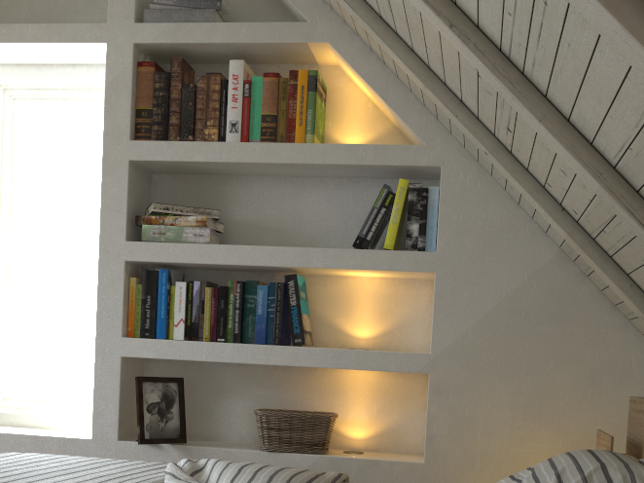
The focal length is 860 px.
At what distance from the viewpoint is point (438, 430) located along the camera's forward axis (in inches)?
105

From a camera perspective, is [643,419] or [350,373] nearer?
[643,419]

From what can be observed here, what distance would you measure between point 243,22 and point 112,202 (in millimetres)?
723

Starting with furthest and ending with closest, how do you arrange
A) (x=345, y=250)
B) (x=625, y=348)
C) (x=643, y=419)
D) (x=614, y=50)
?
(x=345, y=250) → (x=625, y=348) → (x=643, y=419) → (x=614, y=50)

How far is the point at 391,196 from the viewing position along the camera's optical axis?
2822 mm

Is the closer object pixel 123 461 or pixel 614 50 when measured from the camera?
pixel 614 50

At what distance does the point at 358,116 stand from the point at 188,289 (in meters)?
0.83

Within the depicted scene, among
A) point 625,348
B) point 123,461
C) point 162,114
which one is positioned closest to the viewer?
point 123,461

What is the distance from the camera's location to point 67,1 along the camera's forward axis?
331 centimetres

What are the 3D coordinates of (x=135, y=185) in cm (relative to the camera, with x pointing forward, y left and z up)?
(302, 63, 18)

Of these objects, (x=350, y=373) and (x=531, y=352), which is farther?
(x=350, y=373)

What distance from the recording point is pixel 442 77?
2.29 metres

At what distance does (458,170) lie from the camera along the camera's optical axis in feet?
9.07

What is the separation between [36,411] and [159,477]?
145 centimetres

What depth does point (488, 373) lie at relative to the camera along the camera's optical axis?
266cm

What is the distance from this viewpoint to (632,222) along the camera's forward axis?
161 cm

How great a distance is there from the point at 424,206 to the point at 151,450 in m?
1.21

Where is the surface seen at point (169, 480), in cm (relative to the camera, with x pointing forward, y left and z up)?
(180, 33, -51)

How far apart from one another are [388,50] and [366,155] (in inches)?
19.9

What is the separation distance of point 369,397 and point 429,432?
32 centimetres

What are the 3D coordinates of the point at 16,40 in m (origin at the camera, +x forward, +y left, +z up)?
(3.10, 1.03, 0.66)

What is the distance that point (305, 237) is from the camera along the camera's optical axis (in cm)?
303

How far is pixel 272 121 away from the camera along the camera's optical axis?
2.93 meters
